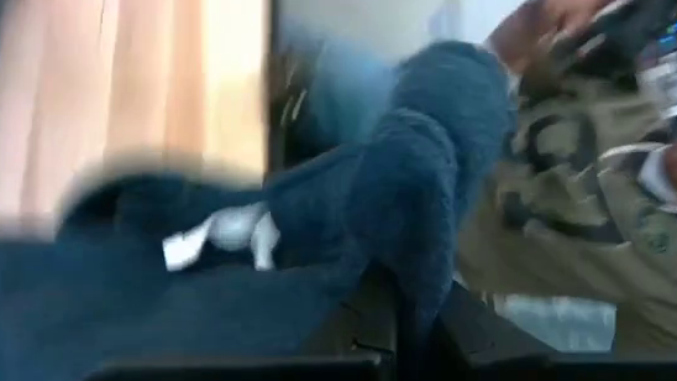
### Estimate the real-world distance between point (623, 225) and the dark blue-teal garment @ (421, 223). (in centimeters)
65.7 cm

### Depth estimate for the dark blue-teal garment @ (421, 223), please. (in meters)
0.087 m

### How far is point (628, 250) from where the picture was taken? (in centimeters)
58.5 cm

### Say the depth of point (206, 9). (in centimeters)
41.1 cm

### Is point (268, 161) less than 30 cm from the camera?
No

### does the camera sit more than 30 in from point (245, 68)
No

